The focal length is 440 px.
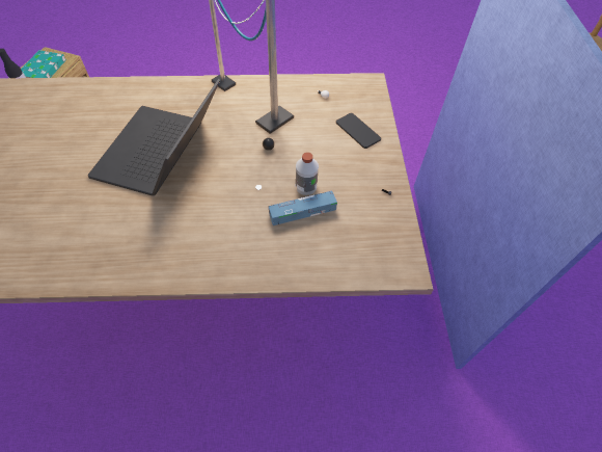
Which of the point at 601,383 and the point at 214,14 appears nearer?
the point at 214,14

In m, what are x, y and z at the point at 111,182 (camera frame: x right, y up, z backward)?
(-0.573, 0.132, -1.315)

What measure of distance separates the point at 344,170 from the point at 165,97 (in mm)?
704

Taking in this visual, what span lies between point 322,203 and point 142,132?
657 millimetres

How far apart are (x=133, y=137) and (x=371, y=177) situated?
2.554 ft

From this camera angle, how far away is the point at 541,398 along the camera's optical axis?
5.498ft

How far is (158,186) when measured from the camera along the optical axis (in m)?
1.259

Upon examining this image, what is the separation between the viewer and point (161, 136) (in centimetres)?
142.4

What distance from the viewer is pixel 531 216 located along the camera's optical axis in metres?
1.177

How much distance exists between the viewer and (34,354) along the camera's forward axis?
1.723 m

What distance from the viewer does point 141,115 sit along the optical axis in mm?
1478

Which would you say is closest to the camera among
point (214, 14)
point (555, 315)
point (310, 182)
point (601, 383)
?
point (310, 182)

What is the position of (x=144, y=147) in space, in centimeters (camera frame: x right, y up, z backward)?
(-50.2, 25.3, -139.7)

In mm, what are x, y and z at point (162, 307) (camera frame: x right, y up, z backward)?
(-585, -342, -1847)

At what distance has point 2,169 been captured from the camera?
1.350 meters

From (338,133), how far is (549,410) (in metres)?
1.281

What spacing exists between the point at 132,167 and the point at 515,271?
117.7 centimetres

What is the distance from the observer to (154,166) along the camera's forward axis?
1351mm

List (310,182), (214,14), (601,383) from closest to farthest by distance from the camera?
(310,182) → (214,14) → (601,383)

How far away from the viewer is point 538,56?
1.129 m

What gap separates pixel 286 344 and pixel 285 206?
74.7 cm

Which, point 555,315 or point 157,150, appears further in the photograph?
point 555,315

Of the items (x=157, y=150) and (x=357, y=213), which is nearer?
(x=357, y=213)
